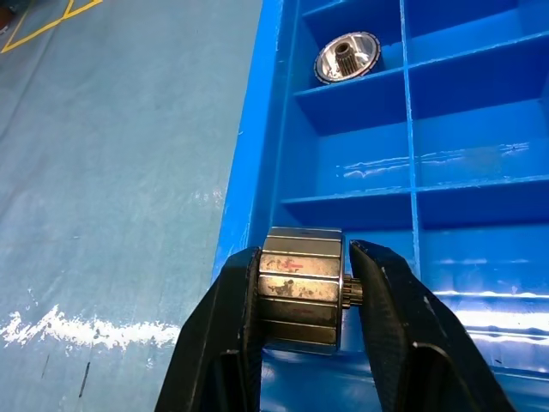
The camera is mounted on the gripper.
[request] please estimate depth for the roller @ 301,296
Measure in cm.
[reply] 8.6
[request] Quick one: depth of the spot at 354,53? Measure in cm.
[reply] 16.3
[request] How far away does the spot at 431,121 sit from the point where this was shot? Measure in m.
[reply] 0.153
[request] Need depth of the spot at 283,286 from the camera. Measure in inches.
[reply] 3.5
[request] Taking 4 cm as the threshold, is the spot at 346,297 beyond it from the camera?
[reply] Yes
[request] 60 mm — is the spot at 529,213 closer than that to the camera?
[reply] No
